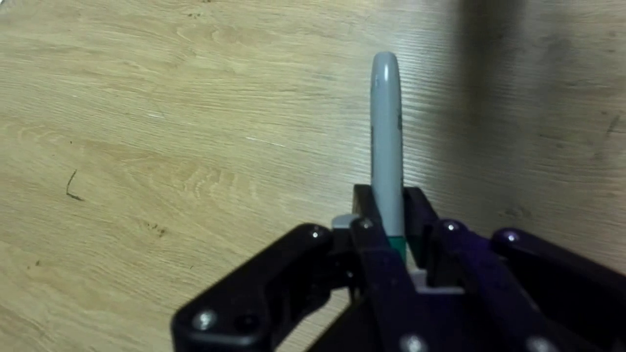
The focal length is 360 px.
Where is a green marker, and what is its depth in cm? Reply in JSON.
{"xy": [386, 122], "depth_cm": 16.7}
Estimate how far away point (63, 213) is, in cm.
36.0
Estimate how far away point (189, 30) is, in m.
0.416
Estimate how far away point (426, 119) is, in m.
0.317
